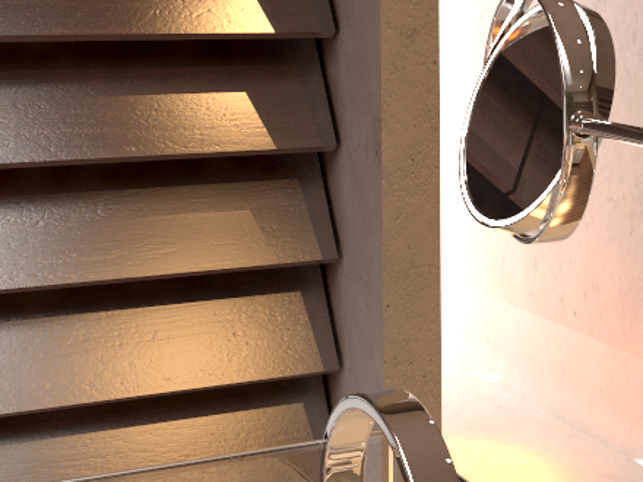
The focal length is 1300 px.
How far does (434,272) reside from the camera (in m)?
2.07

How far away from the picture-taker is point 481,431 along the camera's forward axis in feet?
9.06

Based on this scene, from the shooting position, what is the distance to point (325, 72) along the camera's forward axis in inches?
87.3

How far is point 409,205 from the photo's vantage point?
6.69 feet

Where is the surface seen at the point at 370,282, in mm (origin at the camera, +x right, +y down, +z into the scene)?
(79, 66, 2093)

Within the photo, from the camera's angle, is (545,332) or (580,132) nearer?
(580,132)

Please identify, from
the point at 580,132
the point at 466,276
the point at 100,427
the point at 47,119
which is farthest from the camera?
the point at 466,276

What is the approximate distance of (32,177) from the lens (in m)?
2.09

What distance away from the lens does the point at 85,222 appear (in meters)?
2.09

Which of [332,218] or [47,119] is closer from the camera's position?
[47,119]

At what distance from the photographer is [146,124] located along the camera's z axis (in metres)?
2.08

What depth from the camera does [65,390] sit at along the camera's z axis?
6.84ft

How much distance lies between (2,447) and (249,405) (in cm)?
40

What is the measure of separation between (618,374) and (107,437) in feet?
3.98

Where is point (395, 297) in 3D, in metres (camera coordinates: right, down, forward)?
(0.12, 0.09, 2.06)

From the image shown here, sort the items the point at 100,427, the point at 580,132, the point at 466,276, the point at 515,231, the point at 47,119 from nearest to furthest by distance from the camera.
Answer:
the point at 580,132
the point at 515,231
the point at 47,119
the point at 100,427
the point at 466,276

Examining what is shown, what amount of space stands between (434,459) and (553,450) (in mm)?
2216

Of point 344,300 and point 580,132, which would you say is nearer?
point 580,132

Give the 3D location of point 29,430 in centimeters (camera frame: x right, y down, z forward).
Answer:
(-45, 29, 214)

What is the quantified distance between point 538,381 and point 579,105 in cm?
204

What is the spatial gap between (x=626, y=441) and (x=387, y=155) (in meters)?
1.21

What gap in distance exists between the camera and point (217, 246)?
2.14m

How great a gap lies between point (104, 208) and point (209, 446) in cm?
44
